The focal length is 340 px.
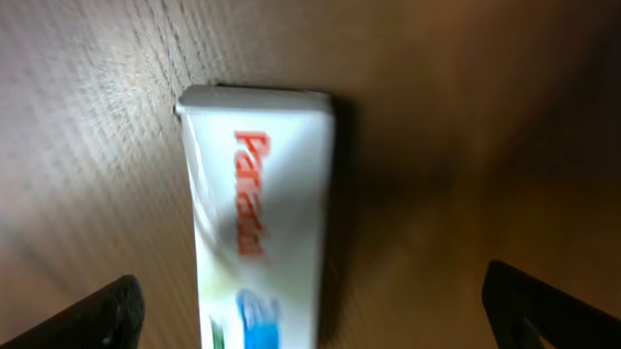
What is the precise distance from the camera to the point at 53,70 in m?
0.126

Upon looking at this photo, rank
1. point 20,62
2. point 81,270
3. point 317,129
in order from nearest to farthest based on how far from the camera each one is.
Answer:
1. point 317,129
2. point 20,62
3. point 81,270

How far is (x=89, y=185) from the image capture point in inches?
5.65

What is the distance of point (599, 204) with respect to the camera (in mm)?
136

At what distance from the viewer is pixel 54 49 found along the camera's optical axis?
0.404ft

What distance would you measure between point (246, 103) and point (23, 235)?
5.28 inches

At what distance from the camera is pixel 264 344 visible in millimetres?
136

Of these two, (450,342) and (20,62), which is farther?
(450,342)

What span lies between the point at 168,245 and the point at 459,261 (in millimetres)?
131

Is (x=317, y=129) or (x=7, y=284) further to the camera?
(x=7, y=284)

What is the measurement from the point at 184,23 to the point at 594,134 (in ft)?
0.511

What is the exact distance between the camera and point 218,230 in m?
0.117

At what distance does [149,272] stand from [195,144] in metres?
0.087

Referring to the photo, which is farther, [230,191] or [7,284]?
[7,284]

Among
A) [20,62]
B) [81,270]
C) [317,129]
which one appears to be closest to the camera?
[317,129]

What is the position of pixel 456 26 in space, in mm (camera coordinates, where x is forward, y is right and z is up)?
(114, 49, 50)

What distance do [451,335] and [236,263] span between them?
0.370 feet

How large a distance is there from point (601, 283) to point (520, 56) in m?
0.109

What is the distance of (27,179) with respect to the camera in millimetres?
144

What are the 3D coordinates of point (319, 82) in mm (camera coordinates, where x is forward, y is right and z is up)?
(123, 3, 34)

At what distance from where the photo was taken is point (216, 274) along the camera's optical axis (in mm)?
125

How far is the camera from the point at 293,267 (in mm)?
124

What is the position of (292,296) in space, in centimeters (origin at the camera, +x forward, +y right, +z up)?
(12.9, -0.7, -4.7)
